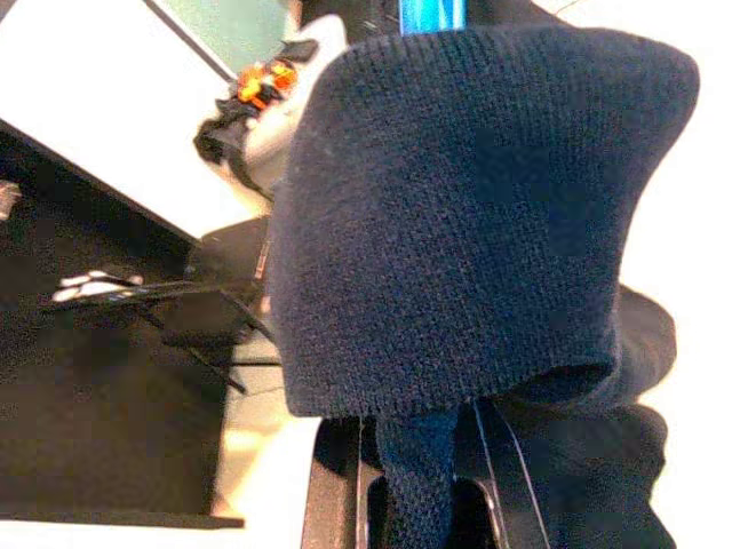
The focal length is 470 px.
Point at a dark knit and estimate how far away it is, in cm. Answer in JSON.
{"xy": [471, 168], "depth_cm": 6.5}
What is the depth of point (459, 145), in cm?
6.5
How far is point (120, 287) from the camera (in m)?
0.862
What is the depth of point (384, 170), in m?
0.066
